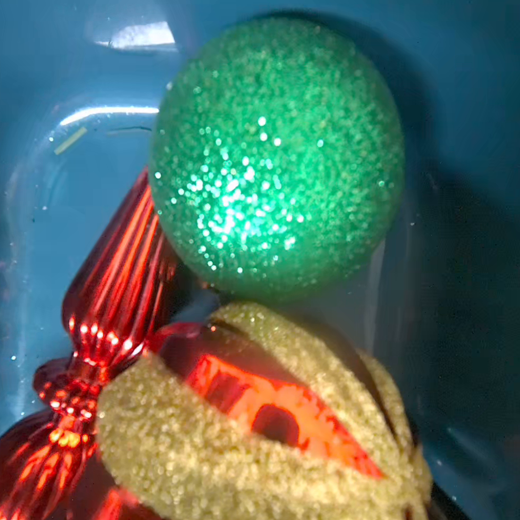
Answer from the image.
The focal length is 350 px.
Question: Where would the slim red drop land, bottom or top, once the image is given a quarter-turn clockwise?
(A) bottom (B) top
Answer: B

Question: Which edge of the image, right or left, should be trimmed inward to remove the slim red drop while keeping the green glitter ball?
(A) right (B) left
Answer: B

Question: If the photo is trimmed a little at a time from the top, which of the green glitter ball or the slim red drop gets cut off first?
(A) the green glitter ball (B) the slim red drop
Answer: A

